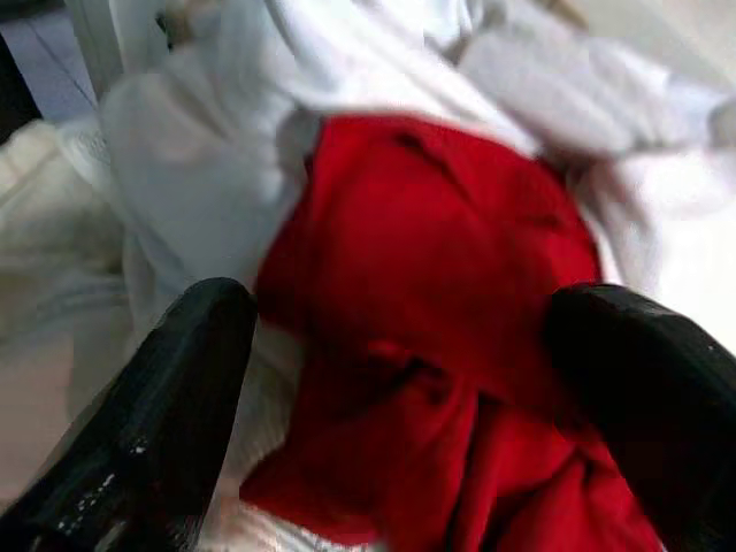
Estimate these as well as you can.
Of the spot at pixel (x=285, y=391) and the spot at pixel (x=133, y=367), the one farther from the camera is the spot at pixel (x=285, y=391).
The range from the camera to the spot at pixel (x=396, y=316) is 0.092 m.
The distance of the spot at pixel (x=476, y=87) from the spot at pixel (x=133, y=367) is about 0.121 m.
